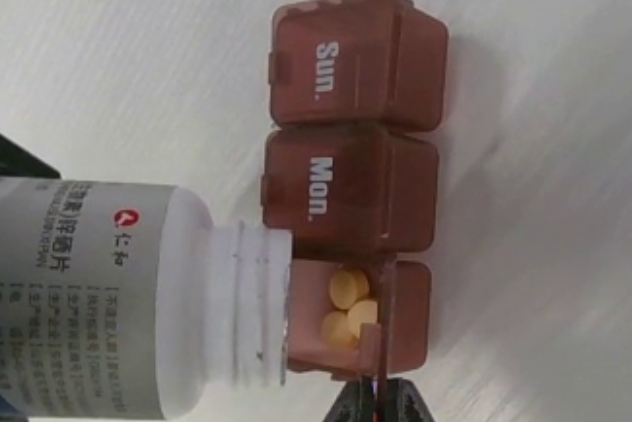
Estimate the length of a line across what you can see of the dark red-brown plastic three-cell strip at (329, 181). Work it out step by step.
True size ≈ 4.1 cm
Endpoints: (263, 177), (436, 189)
Size in the image = √((436 - 263)² + (189 - 177)²) = 173 px
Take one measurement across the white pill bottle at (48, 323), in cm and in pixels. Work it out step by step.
True size ≈ 4.6 cm
Endpoints: (45, 415), (55, 182)
Size in the image = √((55 - 45)² + (415 - 182)²) = 233 px
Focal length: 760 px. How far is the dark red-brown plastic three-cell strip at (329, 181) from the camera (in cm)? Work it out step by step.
Distance from the camera = focal length × true size / size in the image = 760 × 4.1 / 173 = 18.0 cm
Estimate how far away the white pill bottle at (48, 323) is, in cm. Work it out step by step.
Distance from the camera = focal length × true size / size in the image = 760 × 4.6 / 233 = 15.0 cm
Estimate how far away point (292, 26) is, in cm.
17.8
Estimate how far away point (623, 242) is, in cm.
16.7
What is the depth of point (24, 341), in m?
0.139
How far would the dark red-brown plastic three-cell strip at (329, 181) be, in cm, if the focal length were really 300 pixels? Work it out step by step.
Distance from the camera = focal length × true size / size in the image = 300 × 4.1 / 173 = 7.1 cm
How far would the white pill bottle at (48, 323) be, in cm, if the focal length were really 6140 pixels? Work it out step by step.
Distance from the camera = focal length × true size / size in the image = 6140 × 4.6 / 233 = 121.2 cm
